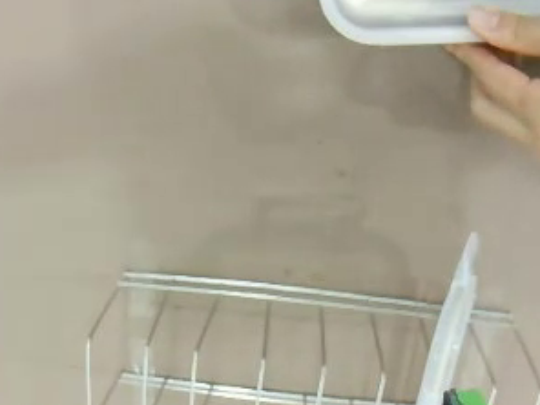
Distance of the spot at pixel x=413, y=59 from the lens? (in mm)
446 mm
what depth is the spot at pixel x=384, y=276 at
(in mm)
481 mm
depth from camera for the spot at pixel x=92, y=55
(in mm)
469 mm
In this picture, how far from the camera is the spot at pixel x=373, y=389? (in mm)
502 mm
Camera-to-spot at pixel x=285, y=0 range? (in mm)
447 mm
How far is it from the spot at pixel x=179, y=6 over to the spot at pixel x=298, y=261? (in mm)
204 mm
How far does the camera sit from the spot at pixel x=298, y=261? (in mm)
486 mm
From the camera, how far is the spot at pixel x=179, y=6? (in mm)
455 mm
